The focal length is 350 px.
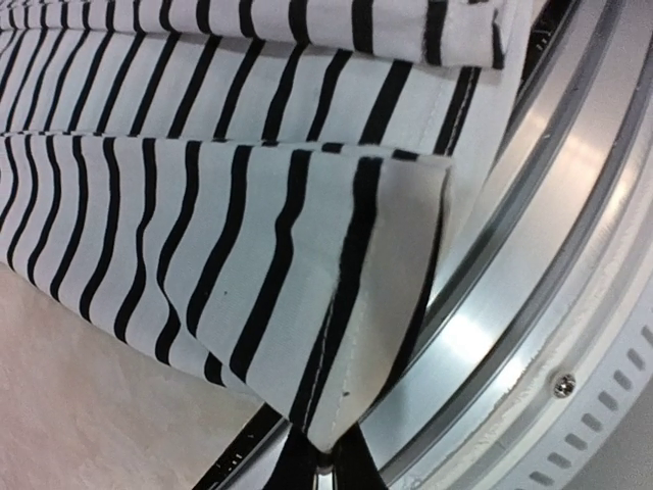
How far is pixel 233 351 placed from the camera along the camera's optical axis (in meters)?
0.080

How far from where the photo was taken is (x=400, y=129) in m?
0.078

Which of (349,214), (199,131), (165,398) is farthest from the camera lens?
(165,398)

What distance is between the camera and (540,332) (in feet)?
0.347

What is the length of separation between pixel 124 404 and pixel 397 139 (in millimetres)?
147

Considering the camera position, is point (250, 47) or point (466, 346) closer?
point (250, 47)

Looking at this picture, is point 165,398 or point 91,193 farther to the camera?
point 165,398

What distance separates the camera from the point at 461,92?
0.075 m

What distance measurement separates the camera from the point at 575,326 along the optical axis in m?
0.104

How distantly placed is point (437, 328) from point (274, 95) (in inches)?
3.47

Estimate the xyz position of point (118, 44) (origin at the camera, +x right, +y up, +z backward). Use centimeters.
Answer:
(-7.3, 7.0, -9.6)

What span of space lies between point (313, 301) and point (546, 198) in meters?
0.090

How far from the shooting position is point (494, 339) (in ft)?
0.353

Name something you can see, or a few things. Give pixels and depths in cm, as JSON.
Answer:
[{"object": "rail", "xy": [531, 254], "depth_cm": 10.6}]

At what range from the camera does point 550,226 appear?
10.4 centimetres

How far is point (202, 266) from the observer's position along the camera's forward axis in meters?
0.085

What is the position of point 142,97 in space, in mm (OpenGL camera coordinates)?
(-59, 46, -96)
